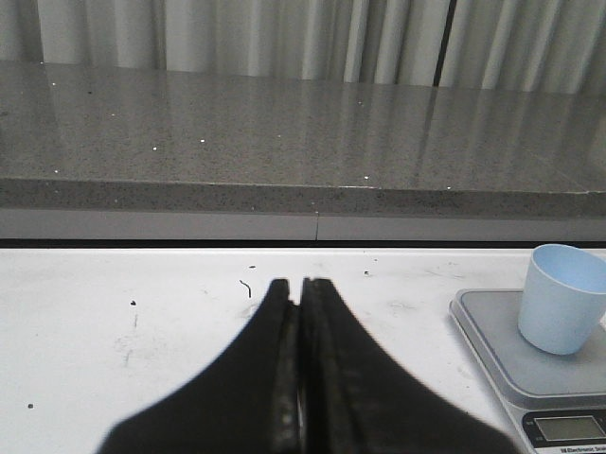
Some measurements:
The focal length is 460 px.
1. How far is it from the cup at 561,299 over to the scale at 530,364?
Roughly 6.9 cm
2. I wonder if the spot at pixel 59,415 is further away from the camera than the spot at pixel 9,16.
No
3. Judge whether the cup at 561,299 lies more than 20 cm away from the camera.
Yes
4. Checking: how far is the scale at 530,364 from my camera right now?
Roughly 42.4 cm
